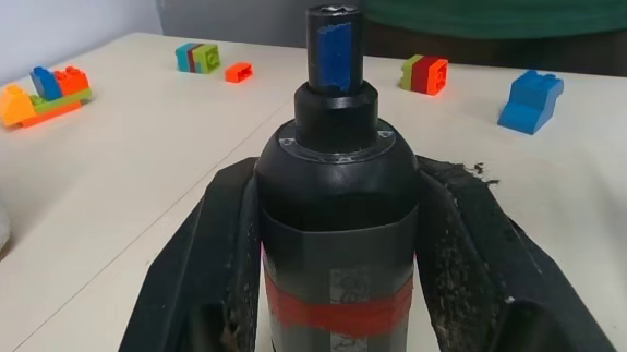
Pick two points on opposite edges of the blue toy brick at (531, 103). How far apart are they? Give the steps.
Physical span ≈ 5.0 cm
Edges: (521, 130), (542, 75)
Span in the image = √((542 − 521)² + (130 − 75)²) = 59 px
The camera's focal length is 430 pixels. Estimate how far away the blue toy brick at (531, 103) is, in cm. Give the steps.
Depth = focal length × physical span / span in the image = 430 × 5.0 / 59 = 36.4 cm
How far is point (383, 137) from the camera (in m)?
0.084
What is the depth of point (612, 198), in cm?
28.9
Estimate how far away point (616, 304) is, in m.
0.218
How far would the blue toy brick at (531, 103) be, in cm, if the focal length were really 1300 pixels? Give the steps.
Depth = focal length × physical span / span in the image = 1300 × 5.0 / 59 = 110.2 cm
